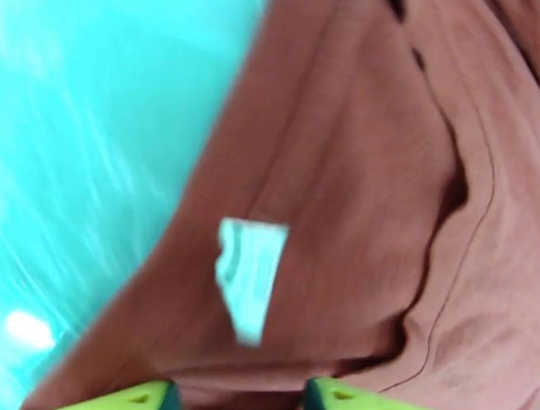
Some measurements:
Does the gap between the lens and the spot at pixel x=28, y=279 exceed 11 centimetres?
nope
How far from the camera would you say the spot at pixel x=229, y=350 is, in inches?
Roughly 3.4 inches.
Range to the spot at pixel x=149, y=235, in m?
Estimated at 0.077 metres.
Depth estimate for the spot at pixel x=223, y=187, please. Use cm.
Roughly 8.0 centimetres from the viewpoint.
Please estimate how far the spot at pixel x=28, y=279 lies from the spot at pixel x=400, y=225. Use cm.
I get 10.6 centimetres.
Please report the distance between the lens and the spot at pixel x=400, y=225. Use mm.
99 millimetres.
